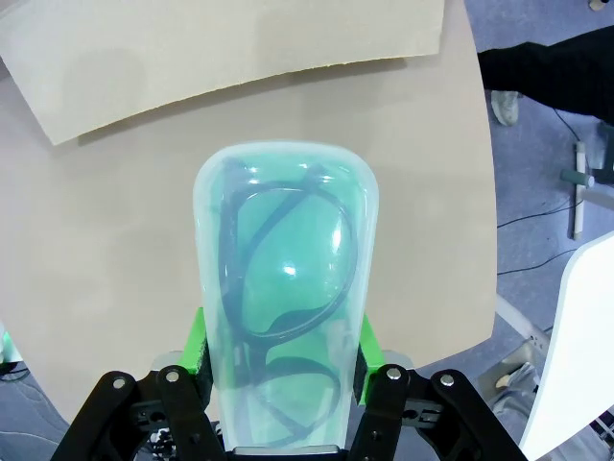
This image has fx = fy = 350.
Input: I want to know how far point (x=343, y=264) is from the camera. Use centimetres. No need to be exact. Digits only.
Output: 11
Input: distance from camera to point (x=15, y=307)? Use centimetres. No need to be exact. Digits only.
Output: 30
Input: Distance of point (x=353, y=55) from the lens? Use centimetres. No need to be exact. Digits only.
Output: 25
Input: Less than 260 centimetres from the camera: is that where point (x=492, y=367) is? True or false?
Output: true
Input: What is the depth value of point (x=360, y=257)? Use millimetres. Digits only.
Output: 110
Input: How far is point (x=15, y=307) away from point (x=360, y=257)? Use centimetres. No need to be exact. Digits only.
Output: 42
